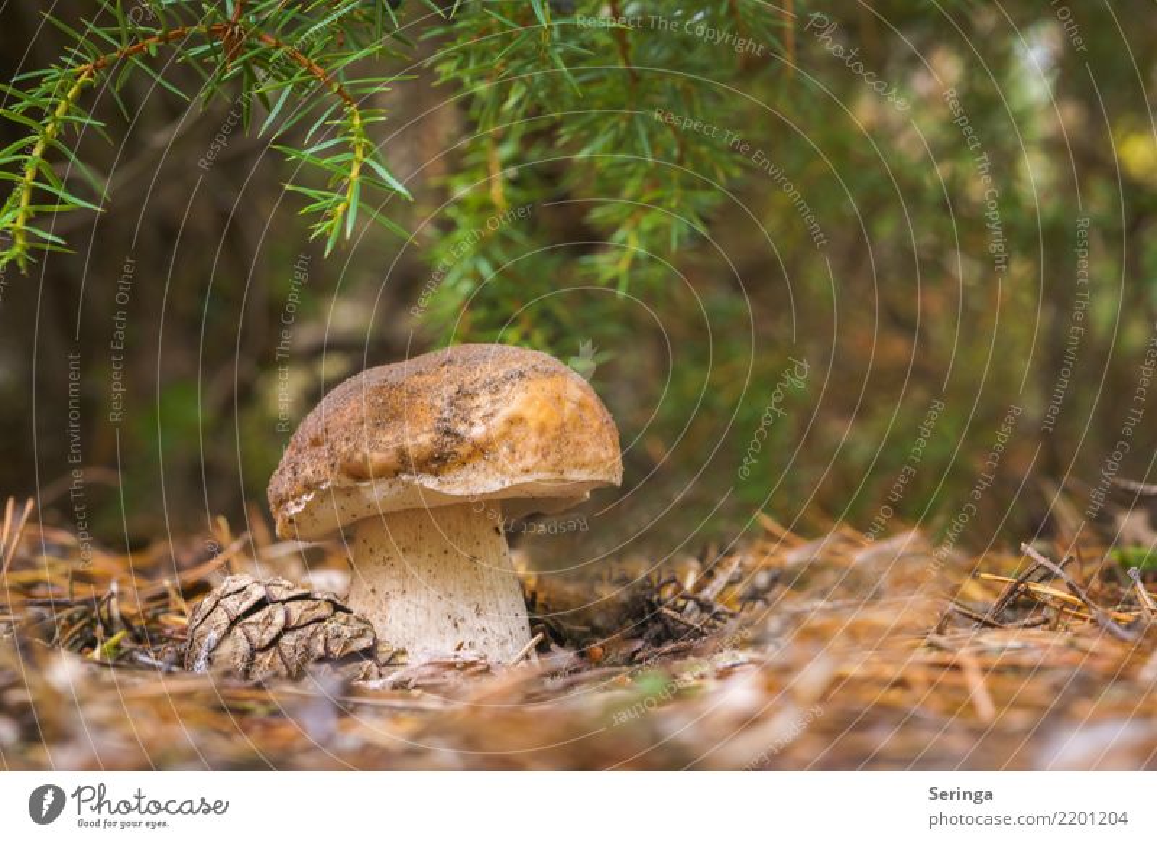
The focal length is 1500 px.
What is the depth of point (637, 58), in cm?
40.1
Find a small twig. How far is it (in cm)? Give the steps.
Pixel: (1082, 596)
Opposite edges: (1021, 544), (1131, 641)
Size in the image = √((1131 - 1021)² + (641 - 544)²) = 147 px
Actual size ≈ 3.3 cm
Distance from the camera = focal length · actual size / size in the image = 1500 · 3.3 / 147 = 33.7 cm
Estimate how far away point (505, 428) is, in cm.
36.7
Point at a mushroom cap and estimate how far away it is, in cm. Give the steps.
Pixel: (447, 440)
Opposite edges: (274, 475), (609, 414)
Size in the image = √((609 - 274)² + (475 - 414)²) = 341 px
Actual size ≈ 8.5 cm
Distance from the camera = focal length · actual size / size in the image = 1500 · 8.5 / 341 = 37.4 cm
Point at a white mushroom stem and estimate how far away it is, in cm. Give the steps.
Pixel: (440, 582)
Opposite edges: (355, 538), (530, 628)
Size in the image = √((530 - 355)² + (628 - 538)²) = 197 px
Actual size ≈ 5.3 cm
Distance from the camera = focal length · actual size / size in the image = 1500 · 5.3 / 197 = 40.4 cm
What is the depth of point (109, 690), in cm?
32.4
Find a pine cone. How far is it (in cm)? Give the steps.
Pixel: (274, 630)
Opposite edges: (190, 628), (375, 635)
Size in the image = √((375 - 190)² + (635 - 628)²) = 185 px
Actual size ≈ 4.5 cm
Distance from the camera = focal length · actual size / size in the image = 1500 · 4.5 / 185 = 36.5 cm
